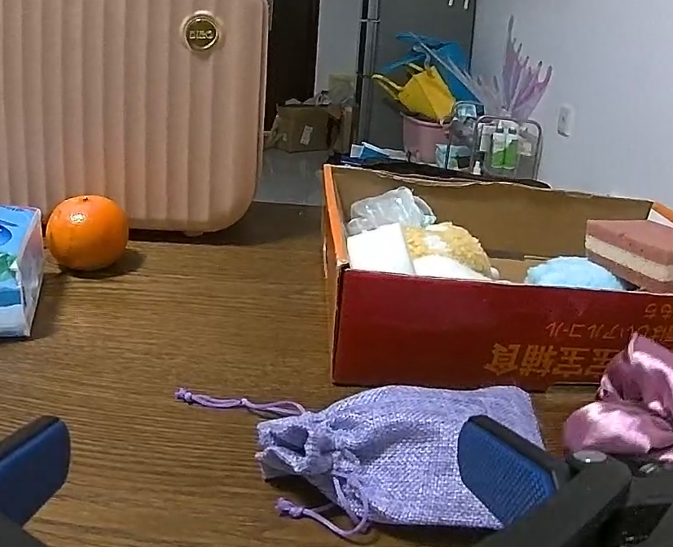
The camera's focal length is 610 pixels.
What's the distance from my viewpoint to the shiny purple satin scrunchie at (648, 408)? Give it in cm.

about 24.8 cm

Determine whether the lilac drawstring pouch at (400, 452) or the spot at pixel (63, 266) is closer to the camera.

the lilac drawstring pouch at (400, 452)

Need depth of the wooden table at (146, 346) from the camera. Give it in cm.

about 35.3 cm

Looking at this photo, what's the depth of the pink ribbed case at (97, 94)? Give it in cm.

about 44.8 cm

